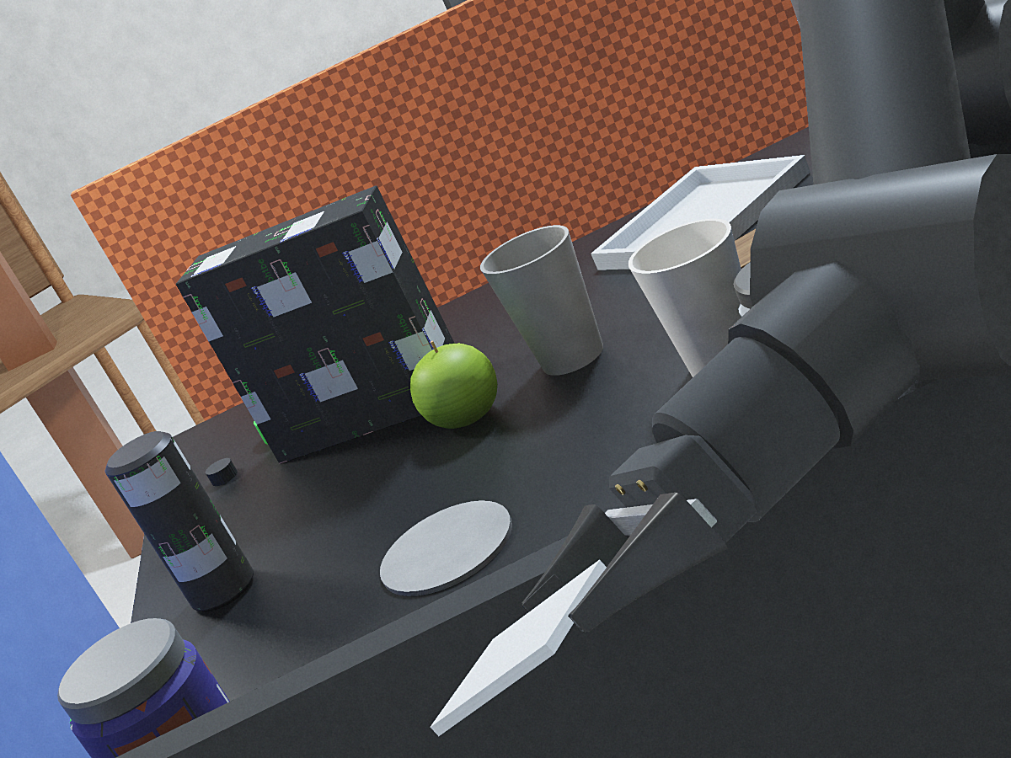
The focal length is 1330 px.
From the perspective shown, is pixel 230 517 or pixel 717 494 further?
pixel 230 517

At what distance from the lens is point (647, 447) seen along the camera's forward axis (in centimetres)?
54.4

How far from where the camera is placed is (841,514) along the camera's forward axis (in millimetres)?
614

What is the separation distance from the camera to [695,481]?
0.489 metres

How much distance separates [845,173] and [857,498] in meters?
0.153

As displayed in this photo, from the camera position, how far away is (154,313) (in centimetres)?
162.6

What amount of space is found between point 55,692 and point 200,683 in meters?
0.549

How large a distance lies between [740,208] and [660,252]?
0.788ft

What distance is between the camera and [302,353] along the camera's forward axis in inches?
44.48

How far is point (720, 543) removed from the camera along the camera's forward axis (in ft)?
1.479

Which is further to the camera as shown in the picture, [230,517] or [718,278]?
[230,517]

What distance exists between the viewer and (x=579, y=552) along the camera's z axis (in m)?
0.566

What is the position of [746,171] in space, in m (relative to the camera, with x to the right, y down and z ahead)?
(0.236, -0.204, 1.306)

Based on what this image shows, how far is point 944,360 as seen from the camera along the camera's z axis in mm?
518

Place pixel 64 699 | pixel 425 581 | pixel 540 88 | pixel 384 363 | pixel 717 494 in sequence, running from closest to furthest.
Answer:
pixel 717 494 → pixel 64 699 → pixel 425 581 → pixel 384 363 → pixel 540 88

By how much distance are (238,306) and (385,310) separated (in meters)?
0.125

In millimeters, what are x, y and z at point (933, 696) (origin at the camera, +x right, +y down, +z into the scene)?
(212, 157, 660)
